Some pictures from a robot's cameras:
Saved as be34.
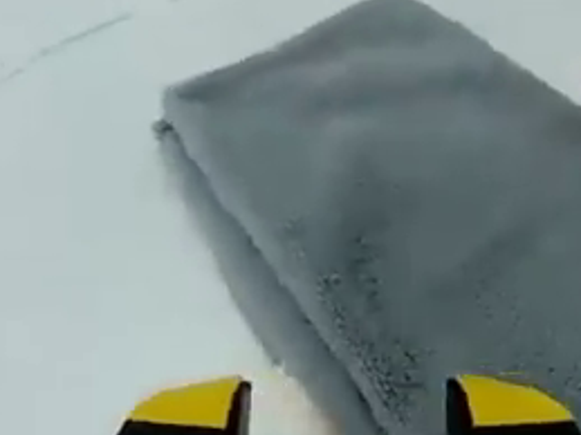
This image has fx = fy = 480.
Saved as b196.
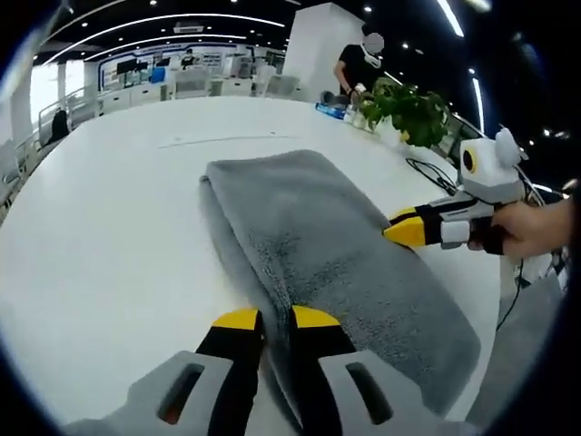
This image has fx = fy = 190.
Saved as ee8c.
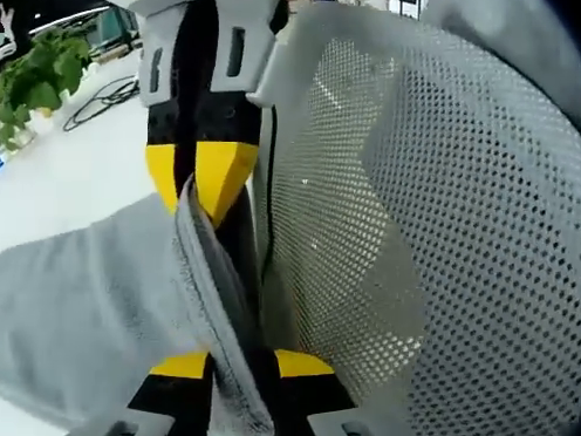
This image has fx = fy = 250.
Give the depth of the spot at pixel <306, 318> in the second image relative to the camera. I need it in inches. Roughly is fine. Approximately 4 inches.
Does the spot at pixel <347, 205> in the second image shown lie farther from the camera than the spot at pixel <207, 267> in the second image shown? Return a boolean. True
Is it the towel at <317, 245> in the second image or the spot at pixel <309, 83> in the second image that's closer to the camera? That's the towel at <317, 245> in the second image.
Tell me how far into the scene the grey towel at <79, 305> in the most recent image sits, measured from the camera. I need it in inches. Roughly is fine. 6 inches from the camera.
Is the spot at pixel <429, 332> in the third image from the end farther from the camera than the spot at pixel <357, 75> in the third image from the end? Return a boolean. False
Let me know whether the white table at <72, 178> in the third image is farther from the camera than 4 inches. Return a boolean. True
